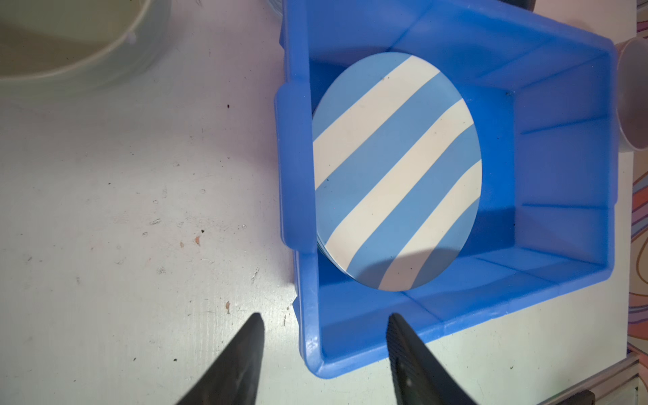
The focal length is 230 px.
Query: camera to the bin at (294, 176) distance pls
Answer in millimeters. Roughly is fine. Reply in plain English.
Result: Approximately 129 millimetres.
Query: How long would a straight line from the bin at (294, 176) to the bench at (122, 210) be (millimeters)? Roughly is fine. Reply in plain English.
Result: They're about 155 millimetres apart.
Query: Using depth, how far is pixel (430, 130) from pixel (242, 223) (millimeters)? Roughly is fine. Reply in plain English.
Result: The distance is about 201 millimetres.
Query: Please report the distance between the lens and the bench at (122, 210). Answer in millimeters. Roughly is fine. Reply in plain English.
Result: 180 millimetres.
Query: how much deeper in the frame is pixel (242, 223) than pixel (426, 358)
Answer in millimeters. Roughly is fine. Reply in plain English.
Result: My estimate is 143 millimetres.
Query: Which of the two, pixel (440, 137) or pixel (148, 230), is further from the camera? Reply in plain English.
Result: Pixel (440, 137) is farther.
